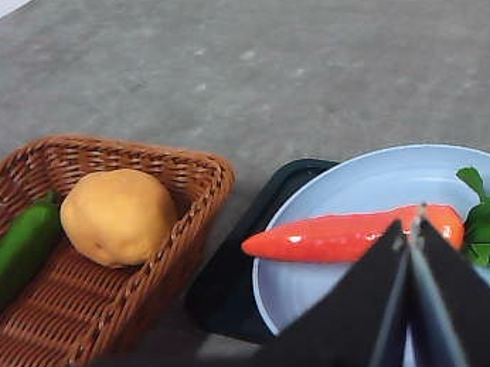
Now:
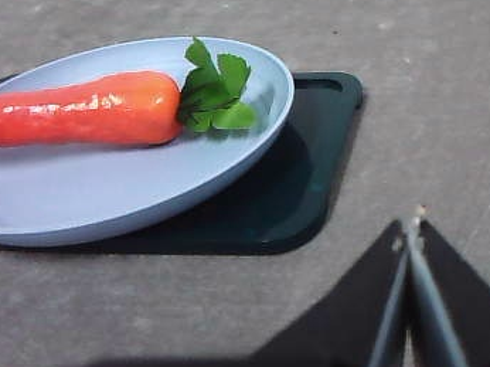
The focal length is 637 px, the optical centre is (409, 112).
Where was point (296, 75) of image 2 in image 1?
out of view
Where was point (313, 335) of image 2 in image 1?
on the gripper
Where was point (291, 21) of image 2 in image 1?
out of view
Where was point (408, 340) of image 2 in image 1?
on the gripper
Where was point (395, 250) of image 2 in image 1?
on the gripper
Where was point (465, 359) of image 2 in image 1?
on the gripper
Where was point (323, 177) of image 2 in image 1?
out of view
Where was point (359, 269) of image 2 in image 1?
on the gripper
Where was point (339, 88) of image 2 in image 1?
out of view
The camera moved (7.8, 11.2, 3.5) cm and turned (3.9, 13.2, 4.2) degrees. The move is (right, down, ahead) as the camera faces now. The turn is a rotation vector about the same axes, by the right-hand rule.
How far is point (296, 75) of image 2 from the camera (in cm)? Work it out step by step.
Same point in image 1: out of view, so can't triangulate
Estimated depth ≈ 43.9 cm
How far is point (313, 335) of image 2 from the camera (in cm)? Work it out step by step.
Same point in image 1: it moves with the camera, so can't triangulate
Estimated depth ≈ 8.4 cm
